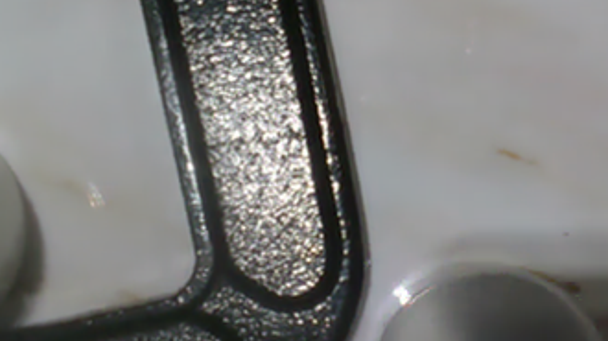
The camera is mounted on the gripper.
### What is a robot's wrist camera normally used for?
Seeing what the gripper is near

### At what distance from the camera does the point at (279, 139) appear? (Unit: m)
0.228 meters.

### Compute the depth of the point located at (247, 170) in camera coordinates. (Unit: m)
0.229 meters.

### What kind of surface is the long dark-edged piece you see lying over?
A glossy whitish surface

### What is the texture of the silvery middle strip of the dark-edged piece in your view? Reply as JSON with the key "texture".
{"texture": "grainy and speckled"}

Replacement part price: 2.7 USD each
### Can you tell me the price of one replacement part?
One replacement part costs 2.7 USD.

